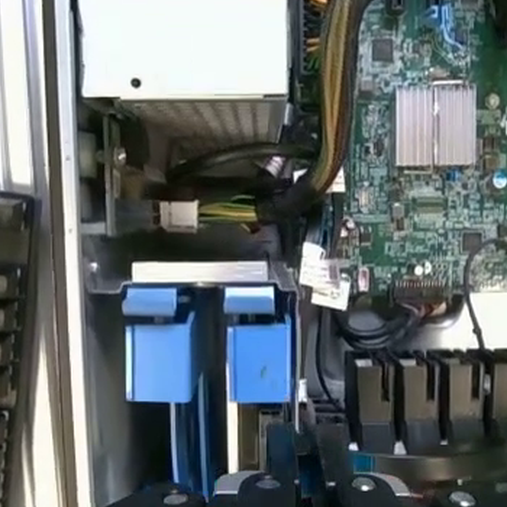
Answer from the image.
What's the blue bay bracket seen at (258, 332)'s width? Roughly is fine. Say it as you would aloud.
twenty-two millimetres

